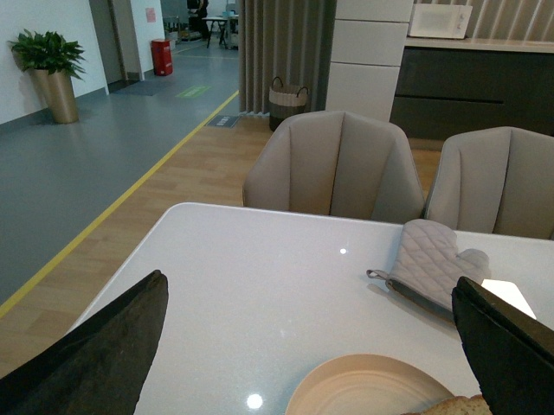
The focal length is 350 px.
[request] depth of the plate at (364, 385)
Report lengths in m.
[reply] 0.433 meters.
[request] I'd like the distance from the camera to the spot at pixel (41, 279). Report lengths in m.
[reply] 1.554 meters.
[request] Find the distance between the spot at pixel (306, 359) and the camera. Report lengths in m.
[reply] 0.473 meters.
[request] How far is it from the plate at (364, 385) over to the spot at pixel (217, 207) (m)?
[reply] 0.534 meters.
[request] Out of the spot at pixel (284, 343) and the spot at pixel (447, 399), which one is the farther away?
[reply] The spot at pixel (284, 343).
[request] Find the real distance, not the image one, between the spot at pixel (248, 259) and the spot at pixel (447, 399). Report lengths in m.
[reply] 0.388 meters.
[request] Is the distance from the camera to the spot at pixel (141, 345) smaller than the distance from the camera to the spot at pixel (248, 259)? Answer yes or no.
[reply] Yes.
